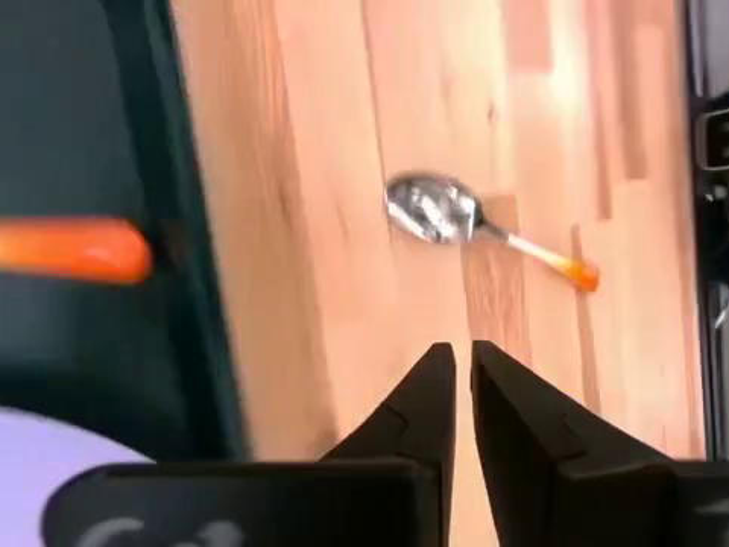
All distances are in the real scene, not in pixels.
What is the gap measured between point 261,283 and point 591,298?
0.229m

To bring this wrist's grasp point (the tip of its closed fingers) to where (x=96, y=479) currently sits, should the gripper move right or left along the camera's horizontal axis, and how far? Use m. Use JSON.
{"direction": "left", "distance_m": 0.041}

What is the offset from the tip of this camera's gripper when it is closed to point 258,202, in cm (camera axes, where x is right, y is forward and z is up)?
(-7.1, 13.1, 5.3)

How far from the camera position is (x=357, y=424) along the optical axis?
0.875 feet

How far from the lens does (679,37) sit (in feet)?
1.190

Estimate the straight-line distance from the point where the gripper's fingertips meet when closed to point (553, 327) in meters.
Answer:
0.238

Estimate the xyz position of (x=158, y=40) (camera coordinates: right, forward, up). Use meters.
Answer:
(-0.081, 0.205, 0.093)

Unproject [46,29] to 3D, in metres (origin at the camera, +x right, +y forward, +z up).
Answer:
(-0.121, 0.202, 0.094)

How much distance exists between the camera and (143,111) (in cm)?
21.5

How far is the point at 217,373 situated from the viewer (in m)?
0.231

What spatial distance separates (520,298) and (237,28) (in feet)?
0.710

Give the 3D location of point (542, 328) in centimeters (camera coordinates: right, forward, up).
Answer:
(11.9, 31.7, -3.7)

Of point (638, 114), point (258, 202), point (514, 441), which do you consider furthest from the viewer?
point (638, 114)

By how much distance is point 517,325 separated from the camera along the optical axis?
1.010ft

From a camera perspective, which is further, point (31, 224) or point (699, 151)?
point (699, 151)

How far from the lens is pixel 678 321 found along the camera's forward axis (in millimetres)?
378

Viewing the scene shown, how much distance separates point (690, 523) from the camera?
3.3 centimetres

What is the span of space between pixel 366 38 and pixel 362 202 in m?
0.085

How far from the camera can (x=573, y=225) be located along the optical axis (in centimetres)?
32.3

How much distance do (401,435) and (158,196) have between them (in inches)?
7.42

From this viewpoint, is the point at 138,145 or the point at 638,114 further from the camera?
the point at 638,114

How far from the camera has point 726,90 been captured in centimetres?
39.2

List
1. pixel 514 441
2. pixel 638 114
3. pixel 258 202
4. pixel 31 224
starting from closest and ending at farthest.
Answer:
pixel 514 441, pixel 31 224, pixel 258 202, pixel 638 114

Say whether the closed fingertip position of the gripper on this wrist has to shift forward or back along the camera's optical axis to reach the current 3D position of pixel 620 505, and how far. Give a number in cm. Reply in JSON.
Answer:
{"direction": "back", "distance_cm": 6.6}

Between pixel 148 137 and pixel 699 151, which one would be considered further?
pixel 699 151

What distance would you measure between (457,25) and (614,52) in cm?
13.6

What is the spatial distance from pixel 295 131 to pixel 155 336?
0.114 m
